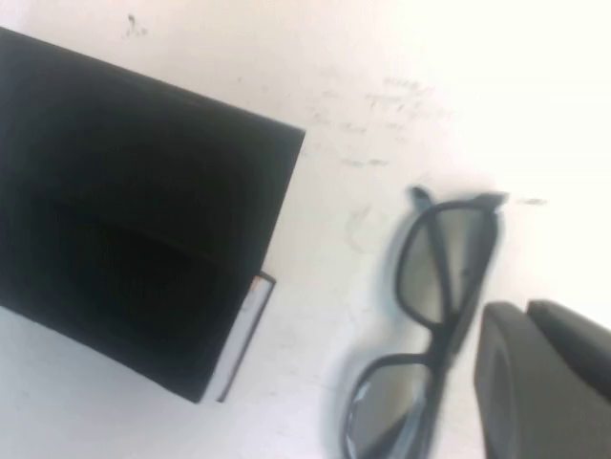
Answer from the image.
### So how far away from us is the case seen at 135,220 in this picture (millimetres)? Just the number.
278

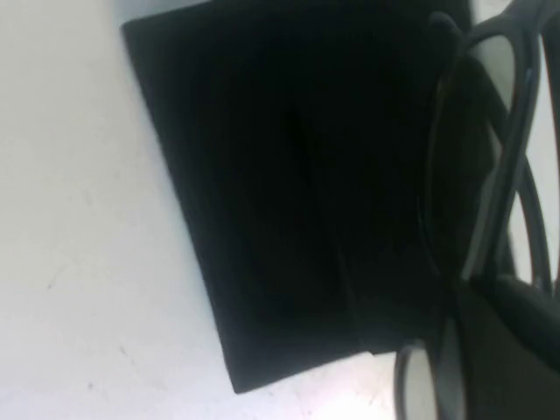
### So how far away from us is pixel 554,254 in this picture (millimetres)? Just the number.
284

